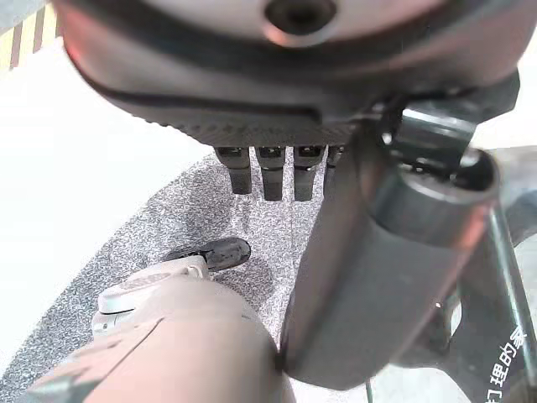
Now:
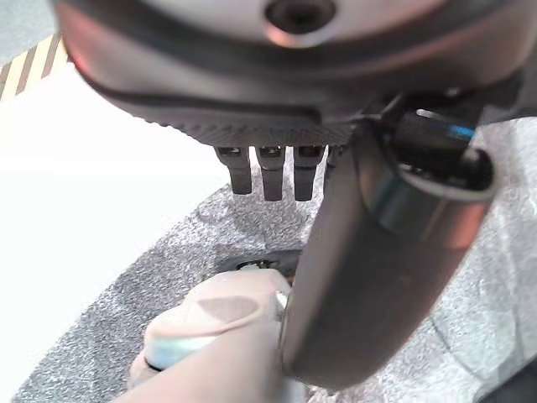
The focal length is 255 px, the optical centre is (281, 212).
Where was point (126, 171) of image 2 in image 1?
[67, 184]
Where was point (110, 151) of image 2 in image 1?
[48, 166]
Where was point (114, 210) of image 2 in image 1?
[61, 220]
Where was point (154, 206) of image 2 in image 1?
[99, 213]
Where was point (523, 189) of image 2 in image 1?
hidden
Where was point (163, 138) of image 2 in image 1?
[99, 150]
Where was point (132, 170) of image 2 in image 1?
[74, 183]
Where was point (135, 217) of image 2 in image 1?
[82, 224]
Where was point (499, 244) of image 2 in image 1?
hidden
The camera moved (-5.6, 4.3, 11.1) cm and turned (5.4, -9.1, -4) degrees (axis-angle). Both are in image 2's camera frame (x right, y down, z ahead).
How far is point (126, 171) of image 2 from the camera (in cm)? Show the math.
Same point in image 1: (67, 184)
Lens distortion: small
Corrected for the turn = (67, 184) rotated by (-5.4, 9.1, 4) degrees = (131, 198)
Parallax in y = 198 - 171 = 27 px
Pixels from centre = 198 - 212 = -14 px
Depth = (focal length · move down - pixels from centre · move ahead) / parallax = (255 · 4.3 - (-14) · 11.1) / 27 = (1096.5 - (-155.4)) / 27 = 1251.9 / 27 = 46.4 cm
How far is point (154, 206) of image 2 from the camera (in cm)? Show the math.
Same point in image 1: (99, 213)
Lens distortion: small
Corrected for the turn = (99, 213) rotated by (-5.4, 9.1, 4) degrees = (154, 226)
Parallax in y = 226 - 206 = 20 px
Pixels from centre = 226 - 212 = 14 px
Depth = (focal length · move down - pixels from centre · move ahead) / parallax = (255 · 4.3 - 14 · 11.1) / 20 = (1096.5 - 155.4) / 20 = 941.1 / 20 = 47.1 cm
